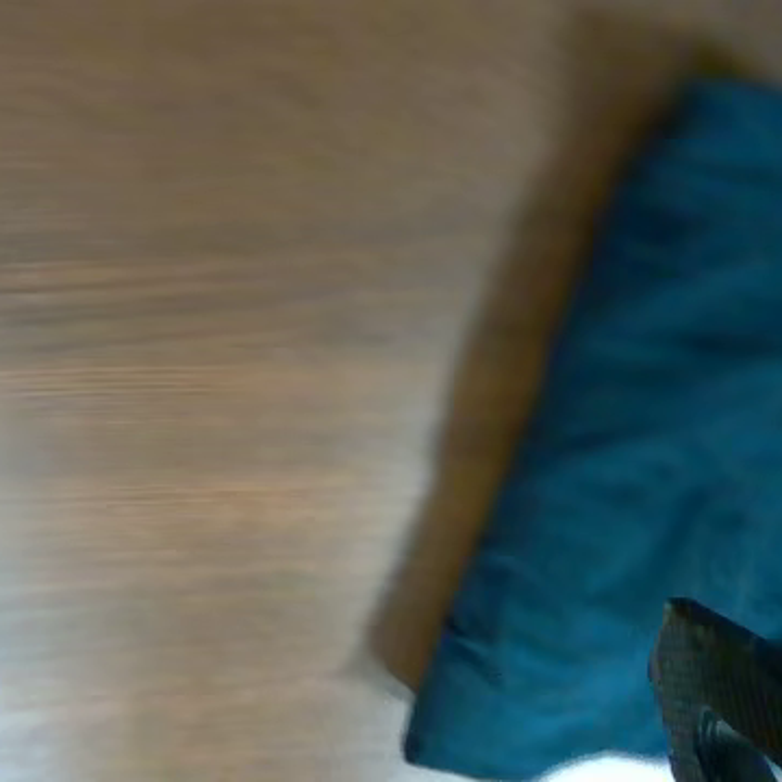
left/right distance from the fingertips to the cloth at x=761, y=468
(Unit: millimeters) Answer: Right: 173 mm
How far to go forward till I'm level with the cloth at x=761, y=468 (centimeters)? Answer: Roughly 16.0 cm
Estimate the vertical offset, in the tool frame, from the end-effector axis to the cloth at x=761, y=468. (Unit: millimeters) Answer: Down: 73 mm
